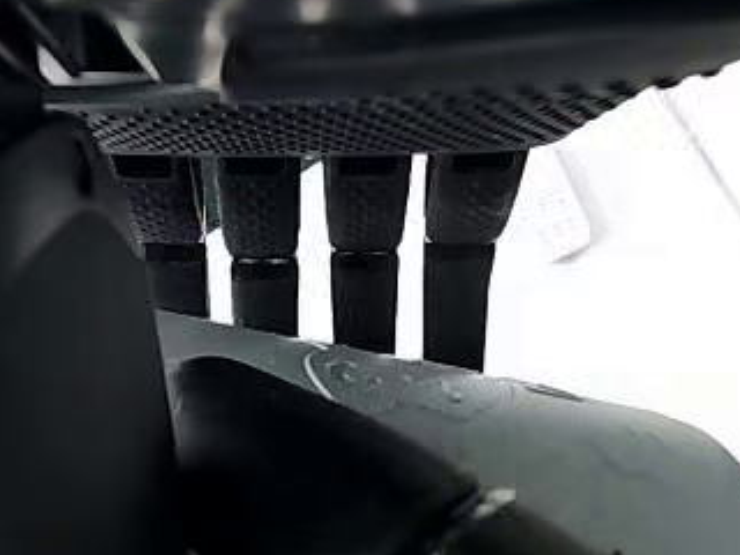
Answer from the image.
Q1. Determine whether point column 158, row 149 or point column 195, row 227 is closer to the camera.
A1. Point column 158, row 149

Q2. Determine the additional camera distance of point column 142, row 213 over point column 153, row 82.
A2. 67 mm

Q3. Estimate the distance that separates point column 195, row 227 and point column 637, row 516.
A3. 95 mm

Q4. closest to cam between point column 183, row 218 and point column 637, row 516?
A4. Point column 637, row 516

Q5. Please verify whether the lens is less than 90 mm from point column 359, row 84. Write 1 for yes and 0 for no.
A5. 1

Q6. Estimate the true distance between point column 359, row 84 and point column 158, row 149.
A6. 43 mm

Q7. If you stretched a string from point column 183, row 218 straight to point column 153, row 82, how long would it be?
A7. 74 mm

